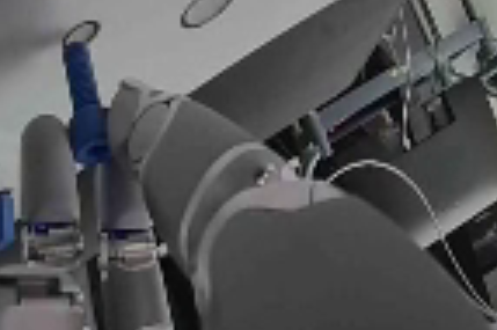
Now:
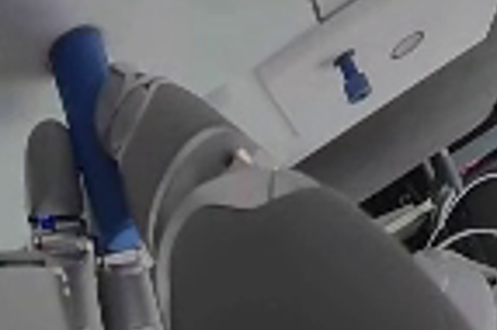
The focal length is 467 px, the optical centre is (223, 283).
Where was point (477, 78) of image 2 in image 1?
[339, 41]
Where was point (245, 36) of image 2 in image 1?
out of view
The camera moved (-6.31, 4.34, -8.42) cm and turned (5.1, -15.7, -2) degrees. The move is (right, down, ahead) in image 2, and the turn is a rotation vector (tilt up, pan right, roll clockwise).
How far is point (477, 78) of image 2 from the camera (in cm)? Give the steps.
Same point in image 1: (339, 41)
Lens distortion: too large to triangulate
Depth by eye ~ 42.2 cm
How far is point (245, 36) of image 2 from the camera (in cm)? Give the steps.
Same point in image 1: out of view, so can't triangulate
Depth by eye ~ 17.8 cm
